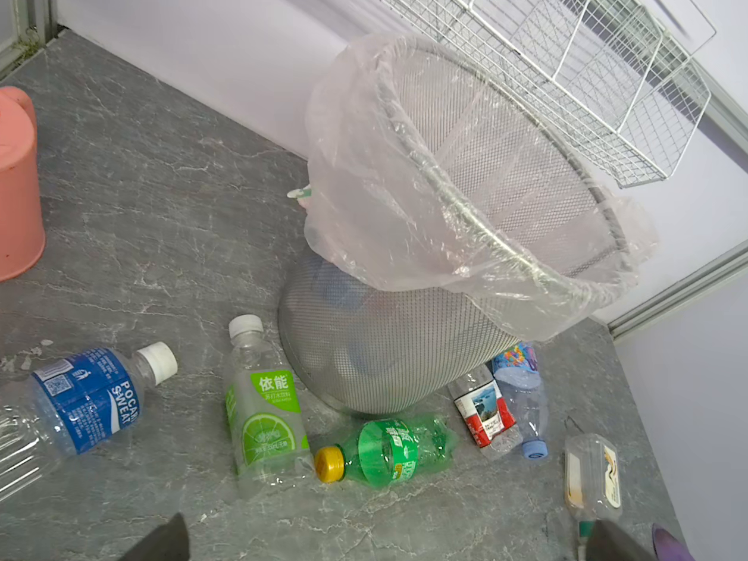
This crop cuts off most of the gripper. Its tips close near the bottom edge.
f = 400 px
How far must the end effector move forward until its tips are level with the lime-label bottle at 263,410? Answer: ~0.214 m.
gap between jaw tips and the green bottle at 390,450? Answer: ~0.303 m.
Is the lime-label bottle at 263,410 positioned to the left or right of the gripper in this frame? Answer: Left.
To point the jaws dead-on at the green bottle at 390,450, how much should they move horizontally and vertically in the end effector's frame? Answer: 0.017 m to the right and 0.194 m down.
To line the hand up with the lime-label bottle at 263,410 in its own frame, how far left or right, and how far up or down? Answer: 0.095 m to the left and 0.134 m down.
